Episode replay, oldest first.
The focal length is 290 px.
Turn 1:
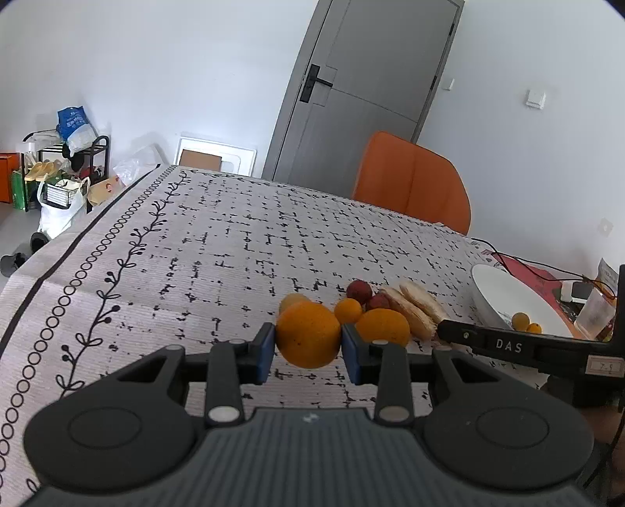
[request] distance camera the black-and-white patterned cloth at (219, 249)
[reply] approximately 27.3 cm
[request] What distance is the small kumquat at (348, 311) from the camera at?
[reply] approximately 23.4 cm
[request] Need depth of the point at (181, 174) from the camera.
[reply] approximately 42.4 cm
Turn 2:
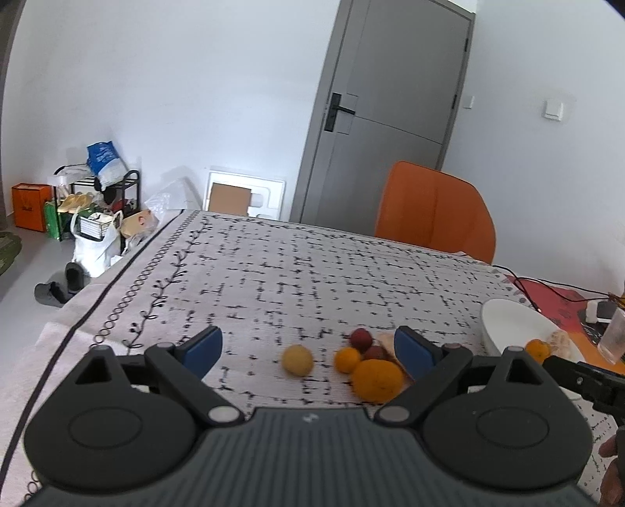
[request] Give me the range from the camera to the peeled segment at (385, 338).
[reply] approximately 27.0 cm
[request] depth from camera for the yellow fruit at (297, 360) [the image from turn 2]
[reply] approximately 23.3 cm
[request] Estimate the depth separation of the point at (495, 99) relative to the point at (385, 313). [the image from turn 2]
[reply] approximately 82.2 cm
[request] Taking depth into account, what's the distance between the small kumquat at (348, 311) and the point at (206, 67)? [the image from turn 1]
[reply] approximately 165.7 cm
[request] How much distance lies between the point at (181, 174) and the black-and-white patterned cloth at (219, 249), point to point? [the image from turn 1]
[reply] approximately 23.3 cm
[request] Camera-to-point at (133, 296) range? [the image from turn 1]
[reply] approximately 18.7 cm
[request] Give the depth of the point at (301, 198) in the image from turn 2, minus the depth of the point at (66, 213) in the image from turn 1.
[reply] 67.3 cm
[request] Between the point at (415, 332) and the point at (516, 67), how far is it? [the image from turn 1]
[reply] approximately 150.0 cm
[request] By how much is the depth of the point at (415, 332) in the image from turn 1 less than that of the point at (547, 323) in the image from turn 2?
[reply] 9.8 cm
